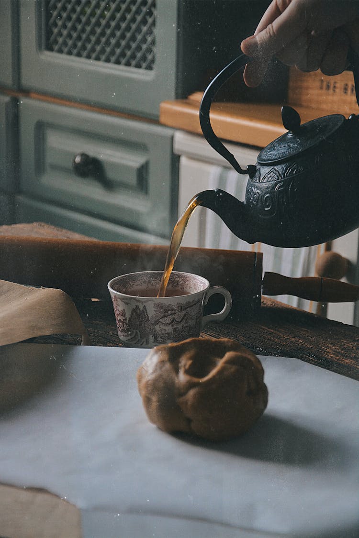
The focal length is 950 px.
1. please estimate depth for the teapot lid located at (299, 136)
approximately 0.799 m
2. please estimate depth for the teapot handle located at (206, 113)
approximately 0.855 m
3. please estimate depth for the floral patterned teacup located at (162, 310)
approximately 0.860 m
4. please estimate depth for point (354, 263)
approximately 0.860 m
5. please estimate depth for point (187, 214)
approximately 0.900 m
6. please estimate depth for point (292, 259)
approximately 0.864 m
